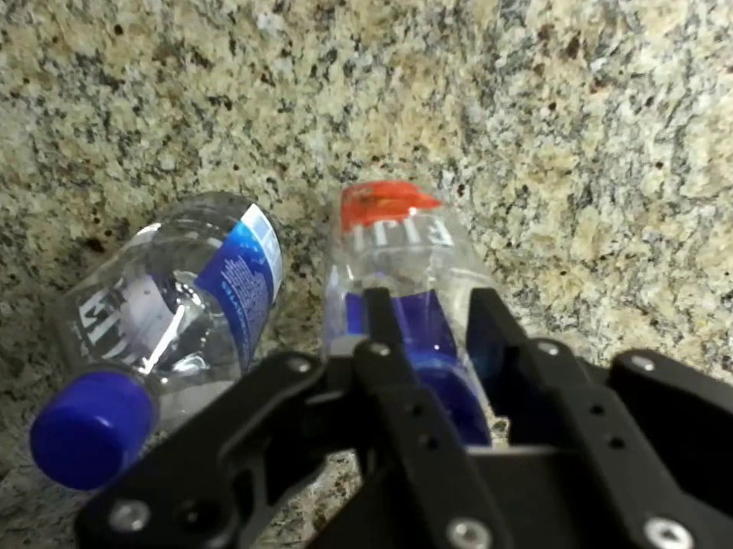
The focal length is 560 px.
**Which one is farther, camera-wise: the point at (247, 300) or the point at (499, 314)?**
the point at (247, 300)

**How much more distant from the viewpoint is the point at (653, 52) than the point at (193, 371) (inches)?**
4 inches

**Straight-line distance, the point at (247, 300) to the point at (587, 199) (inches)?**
8 inches

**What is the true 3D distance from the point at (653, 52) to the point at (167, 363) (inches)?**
11 inches

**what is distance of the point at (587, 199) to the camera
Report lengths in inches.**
12 inches

